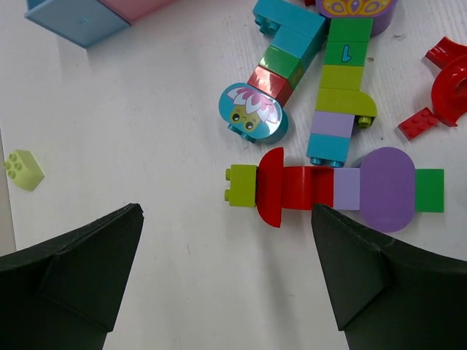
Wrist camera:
Could you estimate how far the red plastic brick at <422, 120> is from the camera?
Answer:
22.6 centimeters
Fingertips: closer than 29 centimeters to the yellow-green brick at <338, 76>?
Answer:
yep
I need the approach-axis distance from the fingertips to the yellow-green lego at <25, 173>.
Answer:
15.9 centimeters
Need the left-right offset of the yellow-green lego at <25, 173> wrt the fingertips.
Answer:
27.0 centimeters to the left
